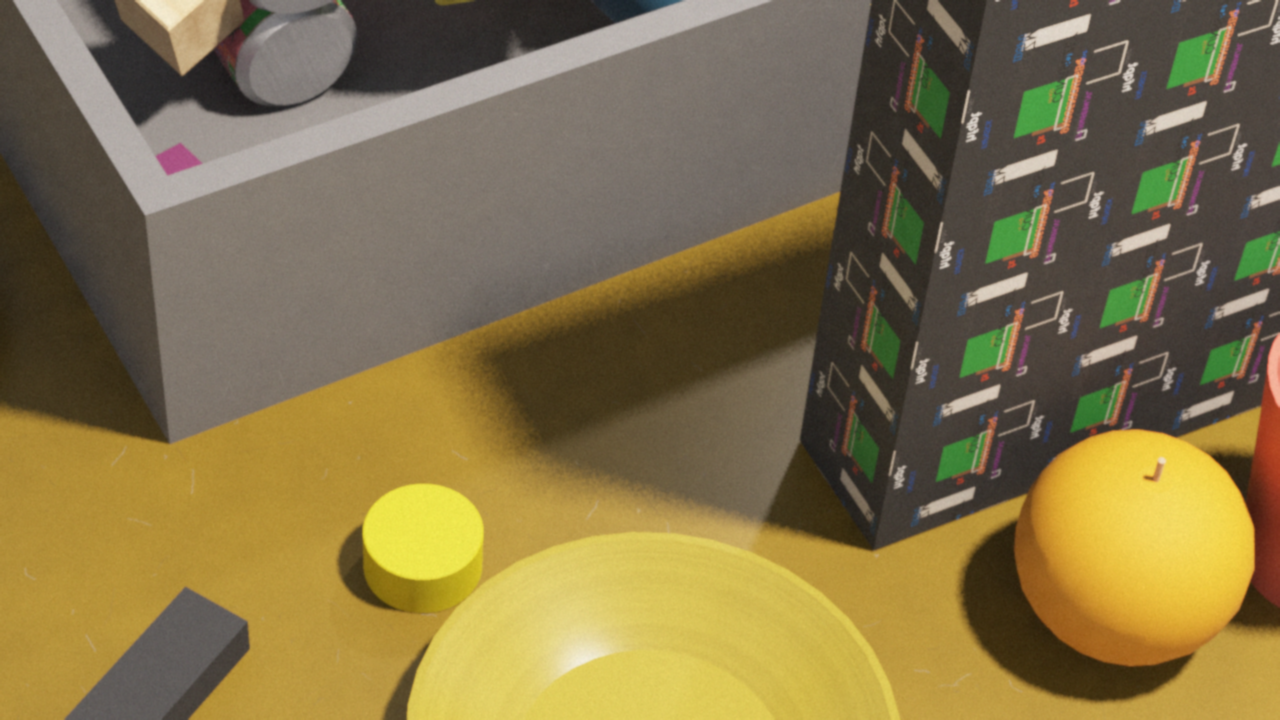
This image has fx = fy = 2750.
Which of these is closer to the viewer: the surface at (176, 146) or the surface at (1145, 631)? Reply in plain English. Checking the surface at (176, 146) against the surface at (1145, 631), the one with less depth is the surface at (1145, 631).
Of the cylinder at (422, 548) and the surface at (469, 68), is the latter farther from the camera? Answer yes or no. Yes.
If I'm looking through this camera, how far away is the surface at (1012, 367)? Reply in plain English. The surface at (1012, 367) appears at a camera distance of 37.1 in.
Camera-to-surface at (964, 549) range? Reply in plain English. As far as I can tell, the surface at (964, 549) is 39.1 in from the camera.
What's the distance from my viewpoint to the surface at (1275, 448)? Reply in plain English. In this image, the depth of the surface at (1275, 448) is roughly 36.7 in.
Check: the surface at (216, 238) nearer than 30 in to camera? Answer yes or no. No.
